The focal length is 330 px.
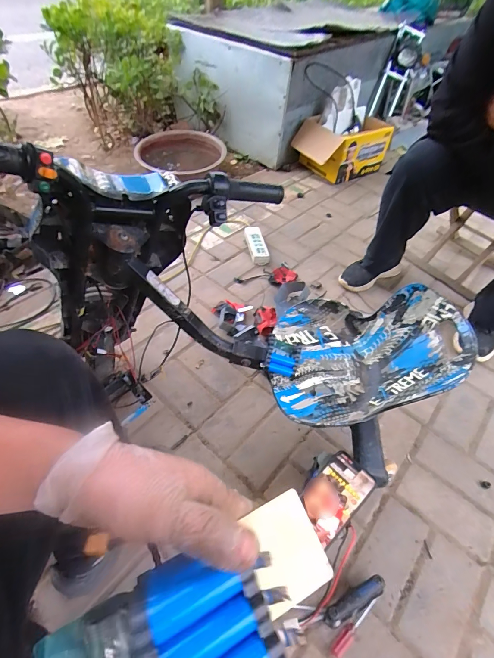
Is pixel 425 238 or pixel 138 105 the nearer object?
pixel 425 238

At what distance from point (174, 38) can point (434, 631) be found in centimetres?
236.8

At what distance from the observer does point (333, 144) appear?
1.536m

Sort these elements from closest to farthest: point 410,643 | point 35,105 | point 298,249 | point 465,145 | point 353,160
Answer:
point 410,643, point 465,145, point 298,249, point 353,160, point 35,105

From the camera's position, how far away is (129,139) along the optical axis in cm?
169.3

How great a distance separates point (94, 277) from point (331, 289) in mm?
760

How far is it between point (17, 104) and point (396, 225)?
255.7cm

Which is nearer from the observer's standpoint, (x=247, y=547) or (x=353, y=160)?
(x=247, y=547)

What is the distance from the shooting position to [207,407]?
31.60 inches

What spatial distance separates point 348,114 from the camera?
1.548 meters

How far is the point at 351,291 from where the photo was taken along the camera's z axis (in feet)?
3.537

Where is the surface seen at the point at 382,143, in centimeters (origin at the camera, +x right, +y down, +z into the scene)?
(61.8, -85.0, 149.9)

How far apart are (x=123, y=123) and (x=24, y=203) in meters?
0.753

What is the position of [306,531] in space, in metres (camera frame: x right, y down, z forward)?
(0.048, 0.163, 0.264)

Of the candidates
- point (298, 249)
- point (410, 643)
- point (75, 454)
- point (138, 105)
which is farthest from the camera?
point (138, 105)

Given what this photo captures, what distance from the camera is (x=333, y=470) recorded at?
57.0cm

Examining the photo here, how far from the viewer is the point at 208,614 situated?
0.172 meters

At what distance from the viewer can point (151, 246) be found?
2.183 ft

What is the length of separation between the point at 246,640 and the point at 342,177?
5.530ft

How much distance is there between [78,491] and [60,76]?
2085 millimetres

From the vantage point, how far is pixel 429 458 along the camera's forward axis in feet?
2.430

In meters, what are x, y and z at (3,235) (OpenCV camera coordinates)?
(-0.834, -0.319, 1.123)

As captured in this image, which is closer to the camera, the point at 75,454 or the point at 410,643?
the point at 75,454
